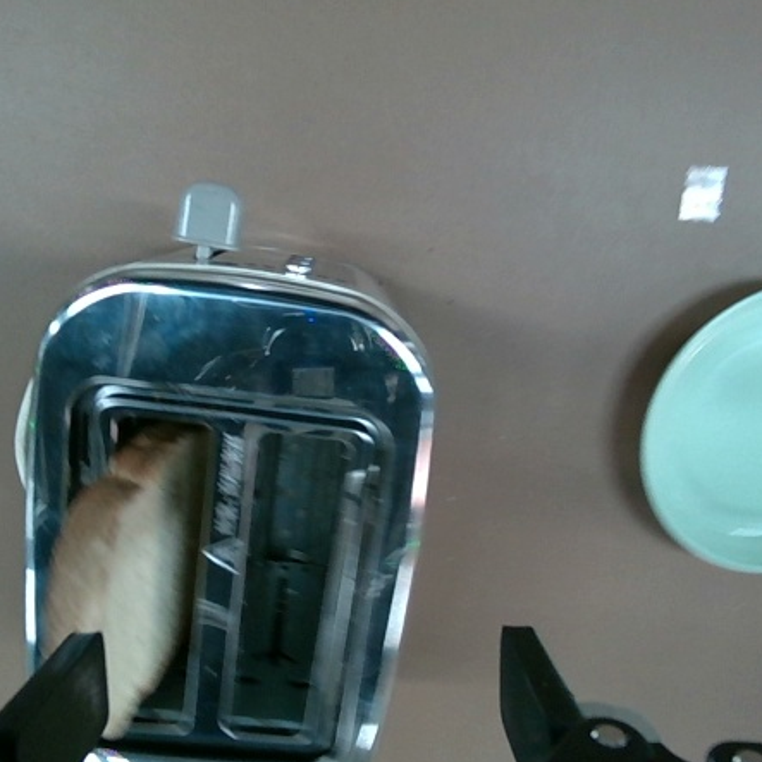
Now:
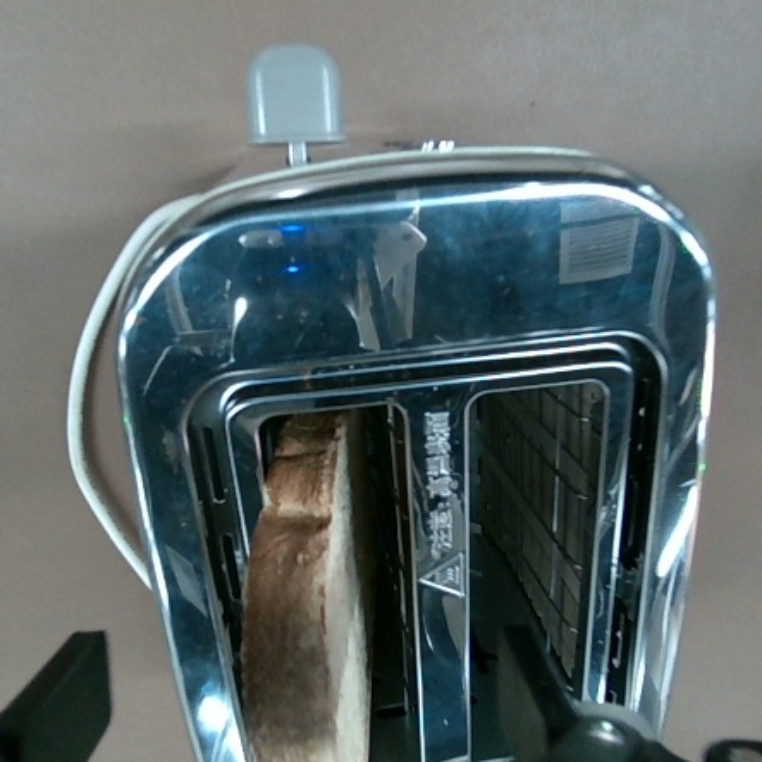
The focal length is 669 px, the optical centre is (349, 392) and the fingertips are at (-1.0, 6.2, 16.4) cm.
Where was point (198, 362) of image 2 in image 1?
[89, 368]
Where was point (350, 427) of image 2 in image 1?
[188, 442]
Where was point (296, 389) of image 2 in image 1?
[149, 400]
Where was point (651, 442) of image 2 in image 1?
[378, 492]
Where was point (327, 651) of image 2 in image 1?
[108, 560]
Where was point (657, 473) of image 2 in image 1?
[381, 517]
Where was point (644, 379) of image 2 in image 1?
[380, 448]
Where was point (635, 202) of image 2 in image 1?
[377, 331]
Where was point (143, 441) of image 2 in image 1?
[42, 410]
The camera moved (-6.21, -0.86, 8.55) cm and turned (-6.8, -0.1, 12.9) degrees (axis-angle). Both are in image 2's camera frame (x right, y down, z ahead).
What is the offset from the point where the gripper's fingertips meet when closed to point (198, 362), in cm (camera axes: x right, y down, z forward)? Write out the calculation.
In image 1: (89, 368)
Lens distortion: small
Without the rotation = (89, 368) rotated by (6.8, 0.1, -12.9) degrees = (81, 348)
Parallax in x = 81 - 198 = -117 px
Pixels from centre = 81 - 349 = -268 px
Depth = (focal length * move right - pixels from centre * move ahead) / parallax = (669 * (-6.21) - (-268) * 8.55) / (-117) = (-4154.49 - (-2291.4)) / (-117) = -1863.09 / (-117) = 15.9 cm
Right of the camera = (x - centre x) * depth / focal length = (198 - 349) * 15.9 / 669 = -3.6 cm
Down from the camera = (y - centre y) * depth / focal length = (362 - 392) * 15.9 / 669 = -0.7 cm
Offset = (right, down, depth) - fingertips = (-3.6, -0.7, 15.9) - (-1.0, 6.2, 16.4) = (-2.6, -6.9, -0.5) cm
Would the fingertips close on that exact spot? no
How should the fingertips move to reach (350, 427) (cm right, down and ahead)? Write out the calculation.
In image 1: (188, 442)
Lens distortion: small
Without the rotation = (188, 442) rotated by (6.8, 0.1, -12.9) degrees = (196, 398)
Parallax in x = 196 - 350 = -154 px
Pixels from centre = 196 - 349 = -153 px
Depth = (focal length * move right - pixels from centre * move ahead) / parallax = (669 * (-6.21) - (-153) * 8.55) / (-154) = (-4154.49 - (-1308.15)) / (-154) = -2846.34 / (-154) = 18.5 cm
Right of the camera = (x - centre x) * depth / focal length = (350 - 349) * 18.5 / 669 = 0.0 cm
Down from the camera = (y - centre y) * depth / focal length = (427 - 392) * 18.5 / 669 = 1.0 cm
Offset = (right, down, depth) - fingertips = (0.0, 1.0, 18.5) - (-1.0, 6.2, 16.4) = (1.0, -5.2, 2.1) cm
Would the fingertips close on that exact spot? no
